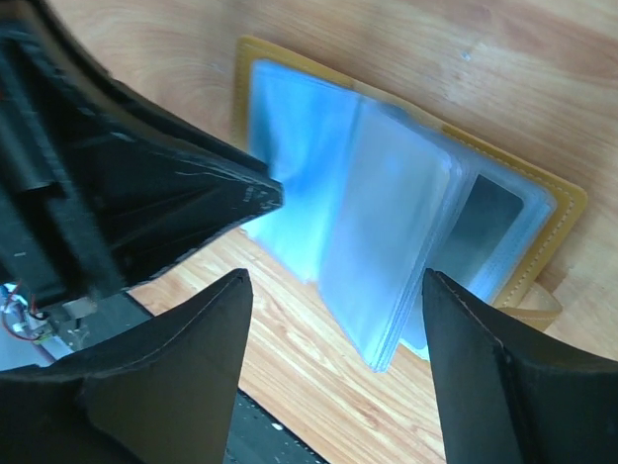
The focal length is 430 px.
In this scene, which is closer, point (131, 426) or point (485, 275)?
point (131, 426)

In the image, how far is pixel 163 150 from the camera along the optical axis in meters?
0.151

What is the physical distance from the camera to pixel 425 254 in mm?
147

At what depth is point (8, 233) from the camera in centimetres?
13.0

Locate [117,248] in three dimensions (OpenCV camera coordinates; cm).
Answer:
(-7.0, 0.6, 16.1)

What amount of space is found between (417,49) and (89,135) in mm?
121

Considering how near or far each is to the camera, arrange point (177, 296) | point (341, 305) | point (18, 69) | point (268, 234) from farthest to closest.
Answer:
1. point (177, 296)
2. point (268, 234)
3. point (341, 305)
4. point (18, 69)

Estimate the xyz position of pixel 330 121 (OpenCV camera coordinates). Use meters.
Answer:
(0.010, -0.048, 0.182)

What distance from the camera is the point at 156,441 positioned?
0.244ft

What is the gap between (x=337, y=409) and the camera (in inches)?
10.05

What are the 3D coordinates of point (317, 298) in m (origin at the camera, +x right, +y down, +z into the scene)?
(0.005, 0.036, 0.235)

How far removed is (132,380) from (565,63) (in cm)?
15.6

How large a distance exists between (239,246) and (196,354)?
16.4cm

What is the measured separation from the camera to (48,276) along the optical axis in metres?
0.144

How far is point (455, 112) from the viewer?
0.162 meters

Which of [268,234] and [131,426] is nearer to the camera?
[131,426]

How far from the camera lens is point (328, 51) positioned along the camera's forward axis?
18.4 cm

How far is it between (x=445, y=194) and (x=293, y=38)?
106 millimetres

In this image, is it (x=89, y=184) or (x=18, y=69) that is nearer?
(x=18, y=69)

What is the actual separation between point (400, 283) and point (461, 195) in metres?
0.040

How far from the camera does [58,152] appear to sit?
0.417 feet

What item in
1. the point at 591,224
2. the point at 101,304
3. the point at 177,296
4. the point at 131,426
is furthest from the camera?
the point at 101,304

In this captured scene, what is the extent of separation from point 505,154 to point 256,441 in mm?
263
